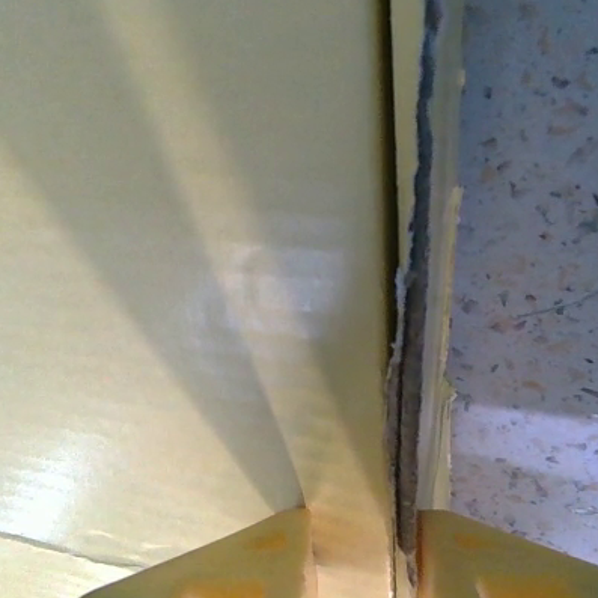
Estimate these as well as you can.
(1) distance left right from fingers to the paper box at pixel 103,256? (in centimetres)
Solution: For the paper box at pixel 103,256: 3.5 centimetres to the left.
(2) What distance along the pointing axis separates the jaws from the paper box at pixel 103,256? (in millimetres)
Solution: 5 millimetres ahead.
